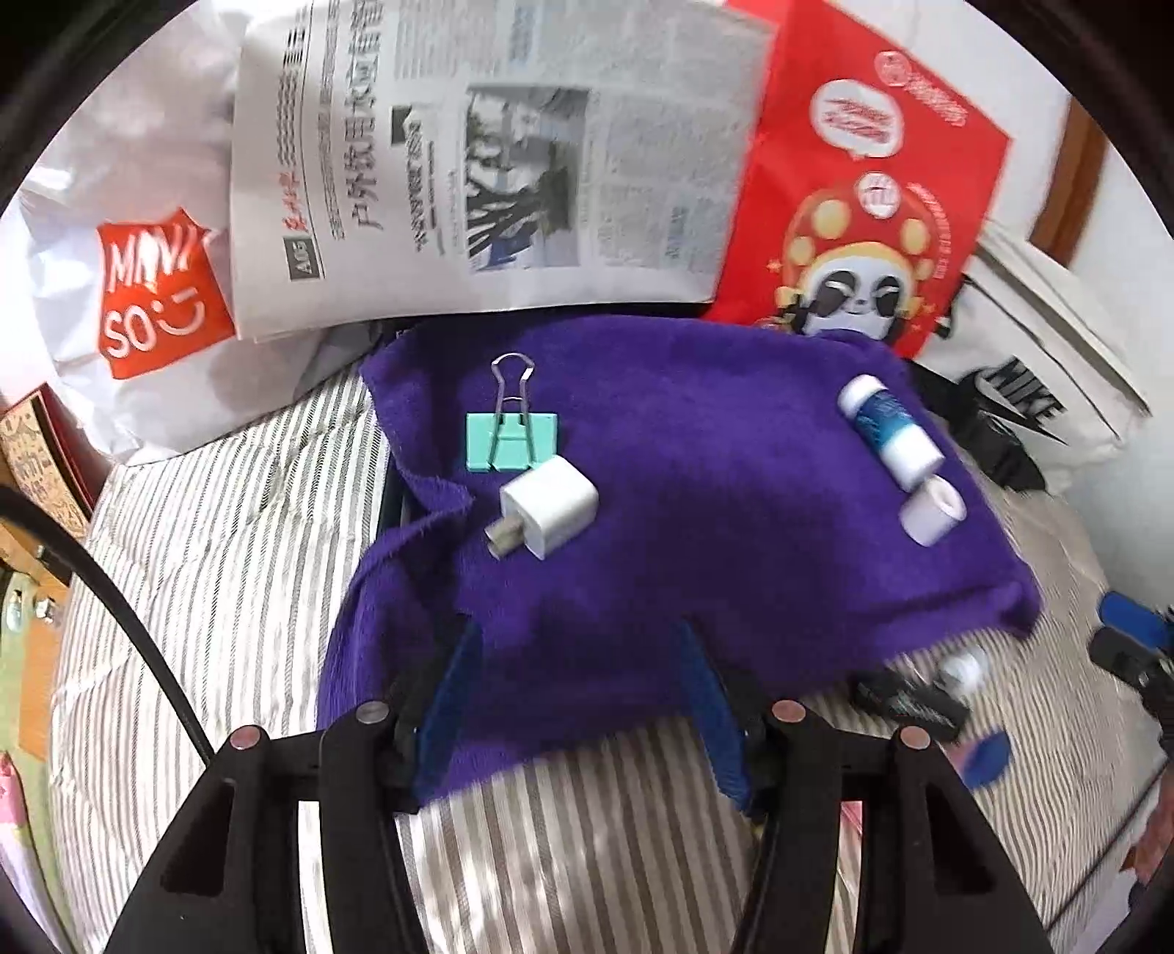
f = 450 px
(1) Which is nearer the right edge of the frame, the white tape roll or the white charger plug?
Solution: The white tape roll.
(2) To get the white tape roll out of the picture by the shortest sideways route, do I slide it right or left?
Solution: Right.
